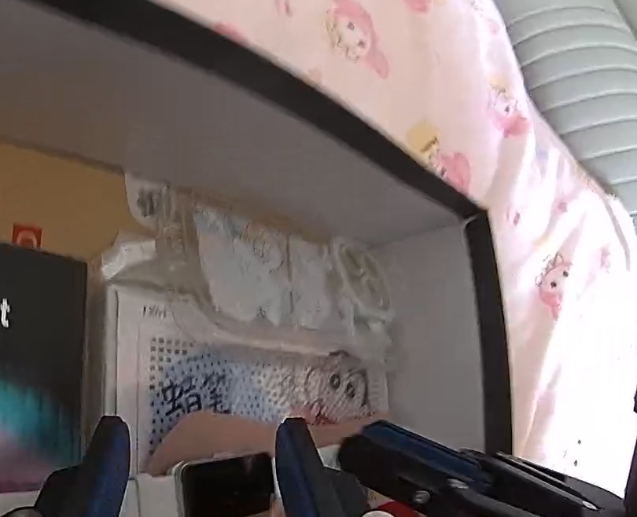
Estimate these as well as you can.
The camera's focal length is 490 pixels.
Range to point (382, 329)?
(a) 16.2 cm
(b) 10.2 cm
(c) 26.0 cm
c
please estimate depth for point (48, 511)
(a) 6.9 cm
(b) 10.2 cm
a
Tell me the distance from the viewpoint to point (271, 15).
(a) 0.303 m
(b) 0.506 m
a
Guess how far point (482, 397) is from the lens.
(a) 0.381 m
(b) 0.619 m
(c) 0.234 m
c
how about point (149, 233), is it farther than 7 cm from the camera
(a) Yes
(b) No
a
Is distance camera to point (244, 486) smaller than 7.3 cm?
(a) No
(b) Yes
a
